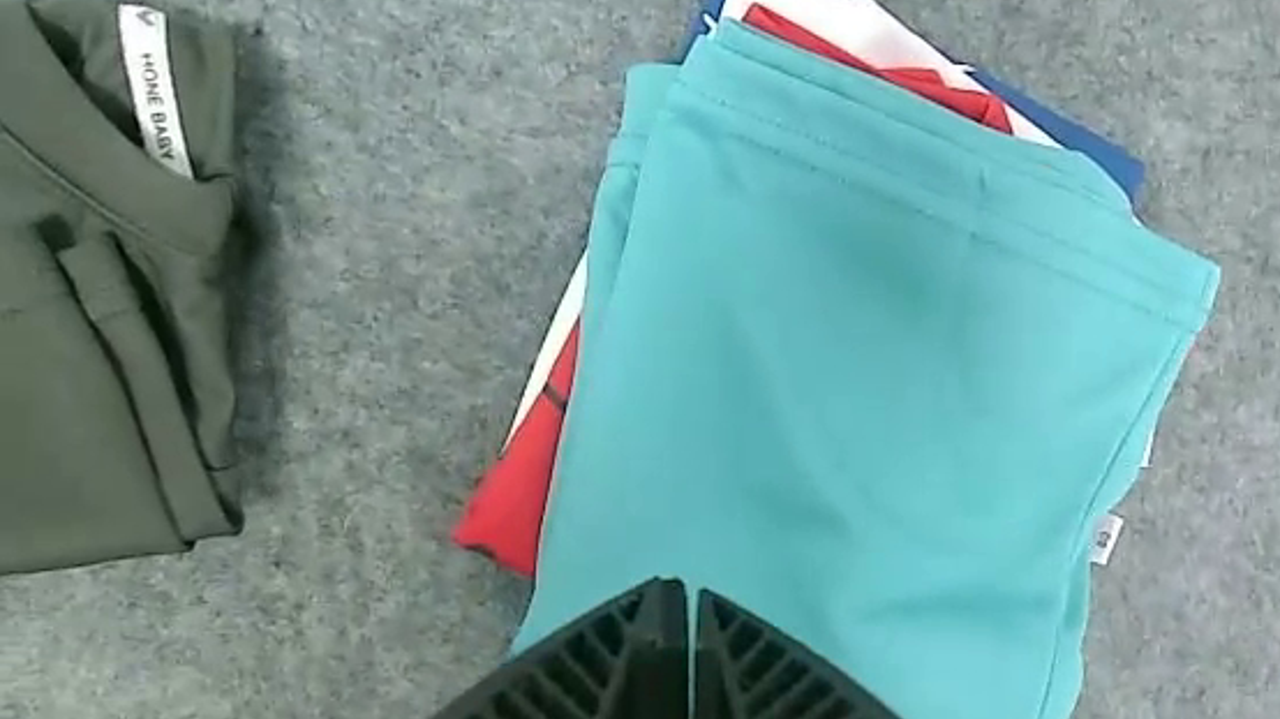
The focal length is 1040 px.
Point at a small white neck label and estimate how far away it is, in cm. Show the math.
Pixel: (158, 82)
Endpoints: (139, 6), (167, 168)
Apparent span = sqrt((167 - 139)**2 + (168 - 6)**2) = 164 px
True span ~ 4.3 cm
Depth = focal length * true span / apparent span = 1040 * 4.3 / 164 = 27.3 cm
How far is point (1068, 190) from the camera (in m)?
0.26
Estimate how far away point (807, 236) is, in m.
0.26
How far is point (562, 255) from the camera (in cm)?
30.1
